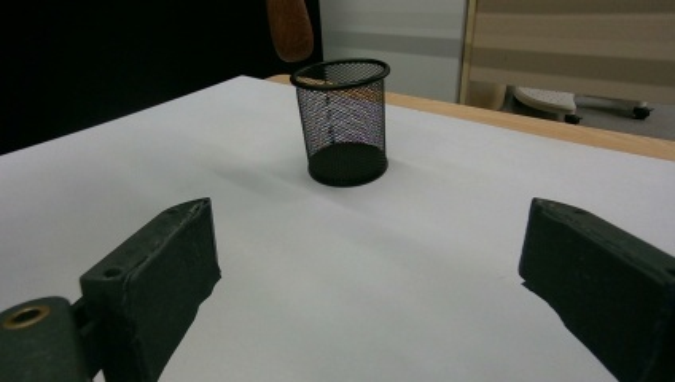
The physical length of the pen cup comes to roughly 12 cm.
The width of the pen cup is 8 cm.
